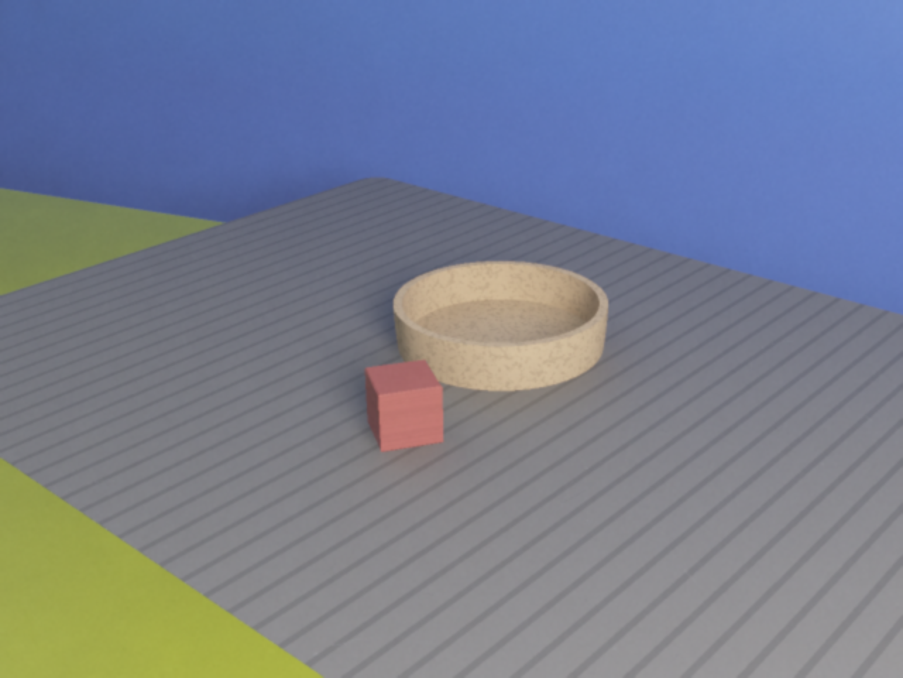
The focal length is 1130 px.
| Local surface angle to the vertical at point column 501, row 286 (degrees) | 4 |
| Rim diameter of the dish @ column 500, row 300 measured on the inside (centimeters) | 10.4 |
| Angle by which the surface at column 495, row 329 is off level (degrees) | 0 |
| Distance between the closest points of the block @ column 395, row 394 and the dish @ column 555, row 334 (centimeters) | 2.9 |
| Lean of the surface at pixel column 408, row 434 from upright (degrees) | 0 |
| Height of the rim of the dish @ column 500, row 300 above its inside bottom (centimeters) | 2.1 |
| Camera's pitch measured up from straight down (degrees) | 65 |
